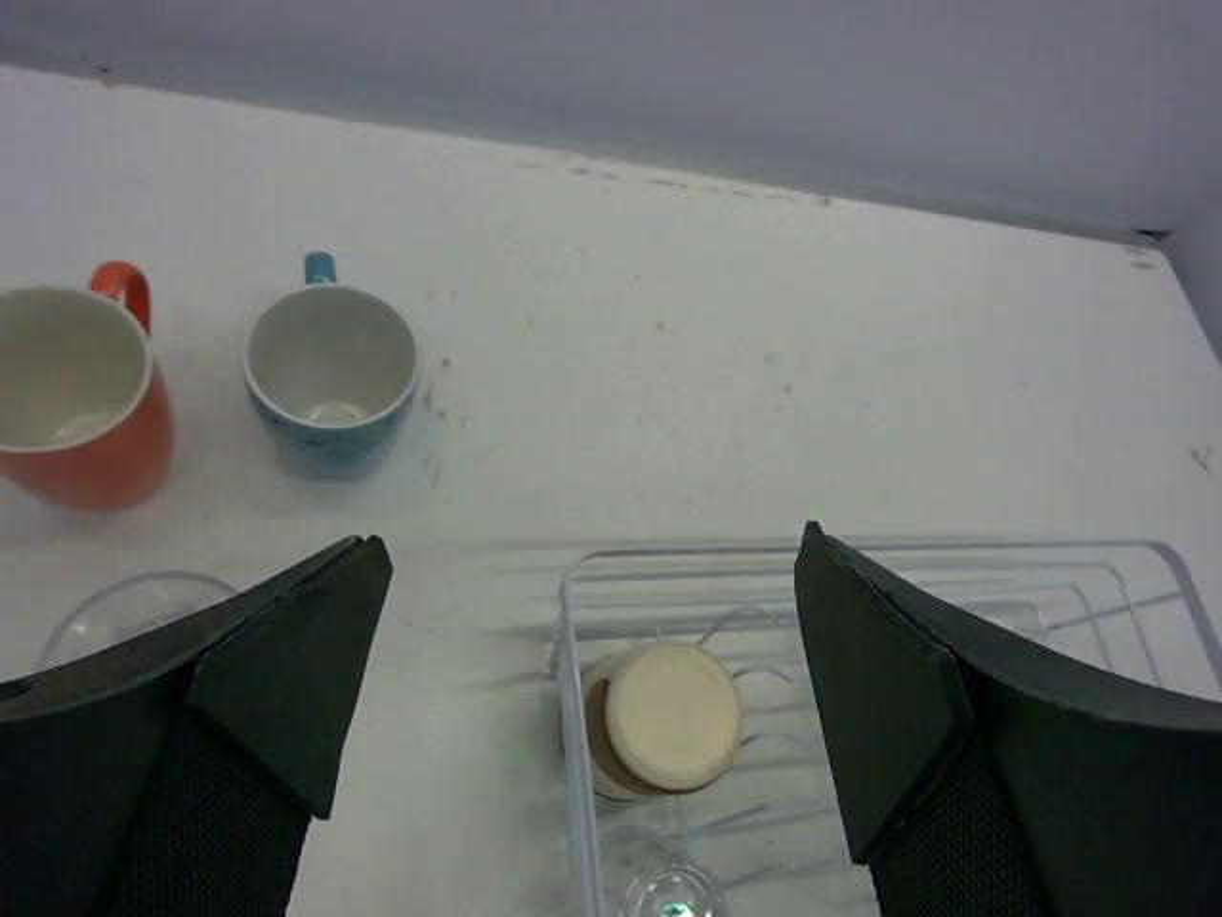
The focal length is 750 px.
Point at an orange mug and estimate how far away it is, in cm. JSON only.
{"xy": [83, 453], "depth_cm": 31.1}
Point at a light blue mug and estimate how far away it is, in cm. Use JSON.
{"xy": [329, 354], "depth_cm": 40.1}
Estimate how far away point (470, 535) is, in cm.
44.6
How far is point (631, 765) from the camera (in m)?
0.316
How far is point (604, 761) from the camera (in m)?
0.338
